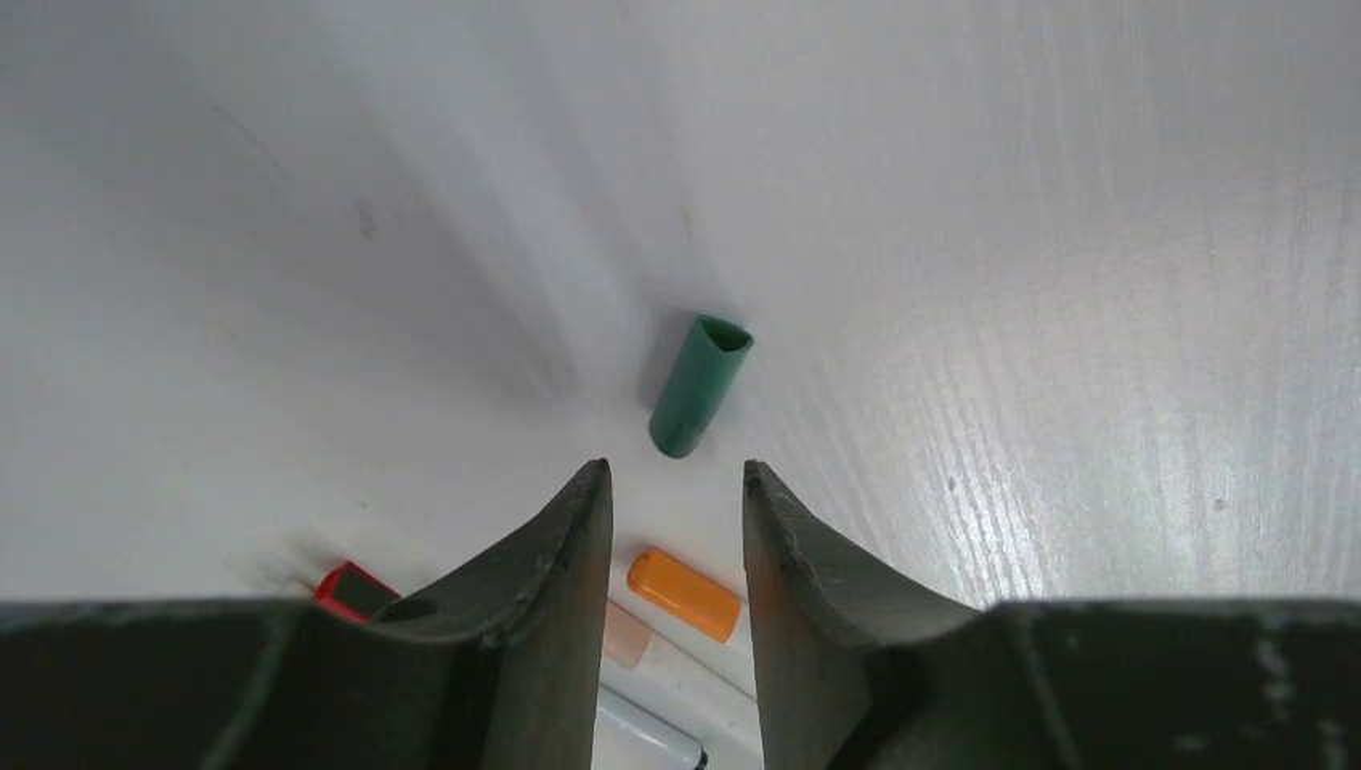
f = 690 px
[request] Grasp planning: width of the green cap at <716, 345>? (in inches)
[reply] 0.5 inches.
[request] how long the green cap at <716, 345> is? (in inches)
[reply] 1.3 inches.
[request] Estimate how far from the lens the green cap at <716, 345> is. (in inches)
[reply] 5.6 inches.
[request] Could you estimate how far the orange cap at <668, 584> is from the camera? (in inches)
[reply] 7.1 inches.
